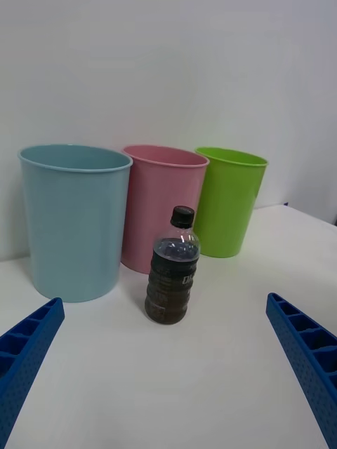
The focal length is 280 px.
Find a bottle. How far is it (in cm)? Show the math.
Location: (173, 264)
Endpoints: (151, 261), (195, 268)
Size in pixels = √((195 - 151)² + (268 - 261)²) = 45 px
True size ≈ 6.4 cm
Distance = focal length · true size / size in pixels = 280 · 6.4 / 45 = 39.8 cm
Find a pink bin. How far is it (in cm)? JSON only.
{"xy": [156, 181], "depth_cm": 45.8}
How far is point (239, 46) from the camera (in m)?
0.625
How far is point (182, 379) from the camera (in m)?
0.345
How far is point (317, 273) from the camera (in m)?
0.632
